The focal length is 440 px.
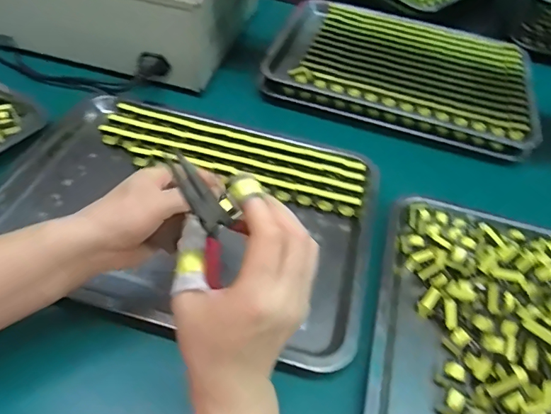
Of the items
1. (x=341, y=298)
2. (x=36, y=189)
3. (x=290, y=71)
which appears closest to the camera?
(x=341, y=298)

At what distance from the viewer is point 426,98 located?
0.609 metres

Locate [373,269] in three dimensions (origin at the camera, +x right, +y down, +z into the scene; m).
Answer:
(0.099, 0.063, 0.439)

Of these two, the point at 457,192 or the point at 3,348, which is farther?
the point at 457,192

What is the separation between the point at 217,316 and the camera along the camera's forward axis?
24.4 centimetres

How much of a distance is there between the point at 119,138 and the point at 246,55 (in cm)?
27.7

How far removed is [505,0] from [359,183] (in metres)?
0.820

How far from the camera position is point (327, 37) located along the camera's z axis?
69.9 cm

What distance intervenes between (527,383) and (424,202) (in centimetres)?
21.9

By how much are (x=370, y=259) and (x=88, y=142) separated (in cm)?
35.6

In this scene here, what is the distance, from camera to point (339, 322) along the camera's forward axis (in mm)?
406

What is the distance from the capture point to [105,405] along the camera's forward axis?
1.141 feet

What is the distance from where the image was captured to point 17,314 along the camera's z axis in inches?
12.38

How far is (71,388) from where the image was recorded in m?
0.353

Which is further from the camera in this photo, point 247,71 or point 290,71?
point 247,71

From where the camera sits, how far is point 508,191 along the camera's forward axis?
692 millimetres

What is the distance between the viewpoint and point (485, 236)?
456 millimetres

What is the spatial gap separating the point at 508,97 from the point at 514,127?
2.92 inches

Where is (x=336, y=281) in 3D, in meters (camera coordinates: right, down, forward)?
(0.062, 0.076, 0.446)

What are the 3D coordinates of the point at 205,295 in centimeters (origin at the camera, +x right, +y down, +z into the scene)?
(-4.1, 5.1, 25.2)

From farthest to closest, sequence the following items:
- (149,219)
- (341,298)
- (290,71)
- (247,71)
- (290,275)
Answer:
1. (247,71)
2. (290,71)
3. (341,298)
4. (149,219)
5. (290,275)

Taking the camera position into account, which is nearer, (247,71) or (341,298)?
(341,298)

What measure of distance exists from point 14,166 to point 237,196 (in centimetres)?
34.5
